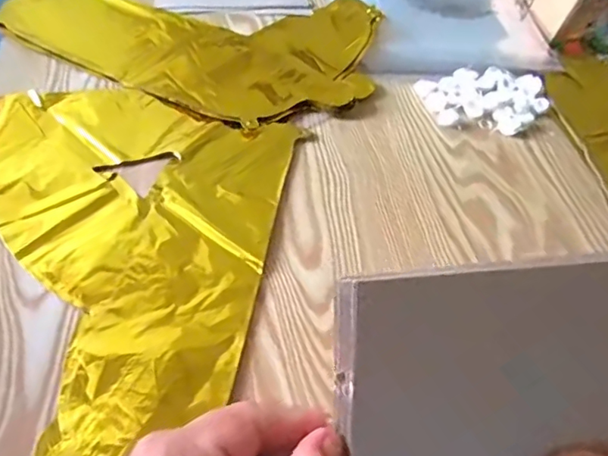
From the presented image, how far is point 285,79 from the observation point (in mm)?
557

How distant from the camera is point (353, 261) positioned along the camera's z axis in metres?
0.44

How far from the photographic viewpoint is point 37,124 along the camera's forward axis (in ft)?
1.56

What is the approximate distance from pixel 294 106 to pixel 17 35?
0.32m

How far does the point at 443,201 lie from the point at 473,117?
135 mm

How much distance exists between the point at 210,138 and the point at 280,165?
73 mm

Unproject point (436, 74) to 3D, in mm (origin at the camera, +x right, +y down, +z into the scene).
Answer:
(152, -177, 613)

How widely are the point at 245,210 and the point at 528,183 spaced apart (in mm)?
281

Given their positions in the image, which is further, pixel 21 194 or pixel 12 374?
pixel 21 194

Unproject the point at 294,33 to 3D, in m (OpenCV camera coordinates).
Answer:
(-0.012, -0.227, 0.609)

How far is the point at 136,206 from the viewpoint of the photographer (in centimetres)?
43.8

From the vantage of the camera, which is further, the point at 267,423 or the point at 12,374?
the point at 12,374

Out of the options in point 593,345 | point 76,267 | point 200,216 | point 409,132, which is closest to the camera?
point 593,345

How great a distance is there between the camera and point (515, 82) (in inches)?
24.13

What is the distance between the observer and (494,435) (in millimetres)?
286

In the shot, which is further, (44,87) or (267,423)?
(44,87)

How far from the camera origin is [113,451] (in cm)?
30.4

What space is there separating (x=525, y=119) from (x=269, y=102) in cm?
27.3

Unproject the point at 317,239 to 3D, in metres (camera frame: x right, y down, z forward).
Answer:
(0.011, 0.010, 0.447)

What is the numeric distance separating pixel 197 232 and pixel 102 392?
0.476 ft

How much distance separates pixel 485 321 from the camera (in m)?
0.29

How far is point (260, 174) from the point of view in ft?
1.56

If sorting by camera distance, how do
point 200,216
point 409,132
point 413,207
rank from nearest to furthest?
point 200,216
point 413,207
point 409,132
